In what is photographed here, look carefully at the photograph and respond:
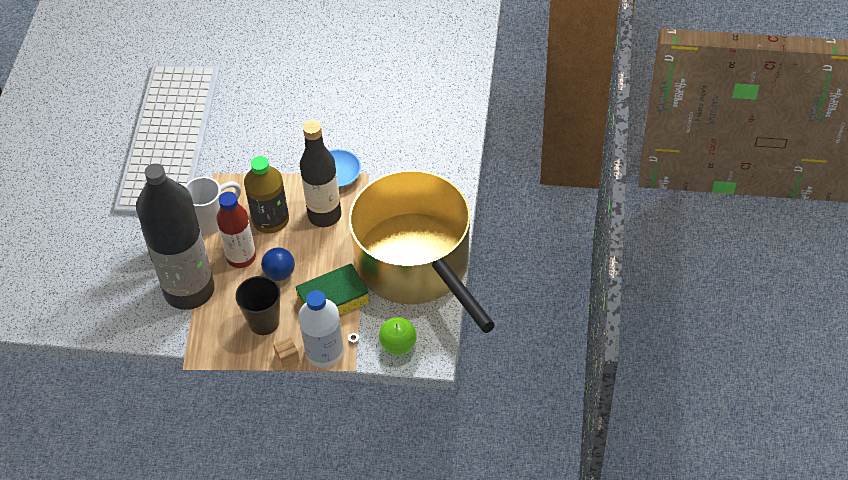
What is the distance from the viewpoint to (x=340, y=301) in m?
2.26

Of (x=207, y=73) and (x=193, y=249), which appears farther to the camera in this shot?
(x=207, y=73)

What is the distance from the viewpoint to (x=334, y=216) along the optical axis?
239.0cm

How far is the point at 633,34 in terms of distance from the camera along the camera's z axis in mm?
3785

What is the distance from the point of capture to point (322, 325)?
2141 mm

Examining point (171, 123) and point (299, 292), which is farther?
point (171, 123)

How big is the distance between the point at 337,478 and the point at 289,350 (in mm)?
854

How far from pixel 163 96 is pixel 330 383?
865mm

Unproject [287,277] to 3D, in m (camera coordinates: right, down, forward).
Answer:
(-0.231, 0.063, 2.316)

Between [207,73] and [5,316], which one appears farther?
[207,73]

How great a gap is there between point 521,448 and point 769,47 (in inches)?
40.97

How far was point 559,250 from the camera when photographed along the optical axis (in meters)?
3.35

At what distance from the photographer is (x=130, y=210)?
7.953 ft

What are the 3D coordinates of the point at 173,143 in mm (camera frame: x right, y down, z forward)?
(-458, -177, 2510)

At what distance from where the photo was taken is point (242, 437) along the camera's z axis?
10.053 feet

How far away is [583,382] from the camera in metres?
3.12

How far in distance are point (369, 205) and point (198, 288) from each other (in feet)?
1.05
